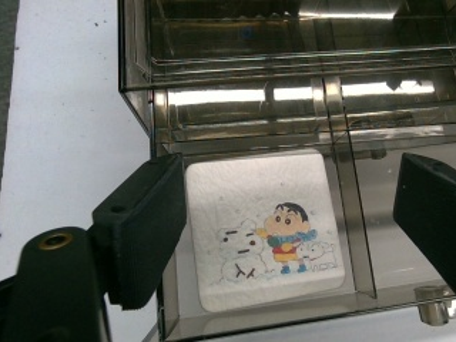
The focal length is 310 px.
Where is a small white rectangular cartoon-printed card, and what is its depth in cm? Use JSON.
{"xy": [261, 210], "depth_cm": 12.2}
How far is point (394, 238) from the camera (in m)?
0.203
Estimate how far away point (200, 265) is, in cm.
11.6
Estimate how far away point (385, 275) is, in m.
0.196
